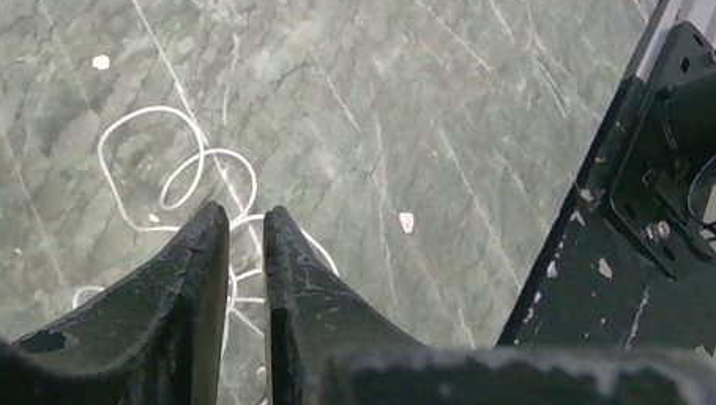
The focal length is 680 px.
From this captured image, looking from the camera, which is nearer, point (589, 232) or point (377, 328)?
point (377, 328)

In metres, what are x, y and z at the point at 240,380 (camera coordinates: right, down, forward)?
(-0.047, 0.069, 0.270)

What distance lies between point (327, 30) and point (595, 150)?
0.640 ft

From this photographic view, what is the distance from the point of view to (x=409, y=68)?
364 mm

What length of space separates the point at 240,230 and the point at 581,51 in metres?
0.28

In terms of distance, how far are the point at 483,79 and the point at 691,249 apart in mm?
171

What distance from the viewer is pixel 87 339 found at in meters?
0.07

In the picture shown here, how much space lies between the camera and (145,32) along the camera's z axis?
28.2 centimetres

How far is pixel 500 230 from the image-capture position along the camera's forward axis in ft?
1.21

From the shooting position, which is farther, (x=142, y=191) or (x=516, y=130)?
(x=516, y=130)

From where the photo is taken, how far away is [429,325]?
329mm

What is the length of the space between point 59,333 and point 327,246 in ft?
0.76

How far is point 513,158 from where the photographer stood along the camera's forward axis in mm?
390

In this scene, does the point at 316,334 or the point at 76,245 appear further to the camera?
the point at 76,245

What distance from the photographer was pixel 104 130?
10.31 inches

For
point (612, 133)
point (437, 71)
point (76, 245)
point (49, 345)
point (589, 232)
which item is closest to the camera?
point (49, 345)

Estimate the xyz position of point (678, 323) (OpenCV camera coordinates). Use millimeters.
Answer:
(182, 68, 423)

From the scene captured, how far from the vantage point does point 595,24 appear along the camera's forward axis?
47.0 centimetres

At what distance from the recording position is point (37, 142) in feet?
0.81

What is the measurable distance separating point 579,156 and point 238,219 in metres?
0.23

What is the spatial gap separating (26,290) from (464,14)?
0.928ft

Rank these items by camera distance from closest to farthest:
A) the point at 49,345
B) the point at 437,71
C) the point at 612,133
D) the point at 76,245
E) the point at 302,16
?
the point at 49,345 < the point at 76,245 < the point at 302,16 < the point at 437,71 < the point at 612,133

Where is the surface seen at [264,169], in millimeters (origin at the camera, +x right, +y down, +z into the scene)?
(-42, -15, 299)
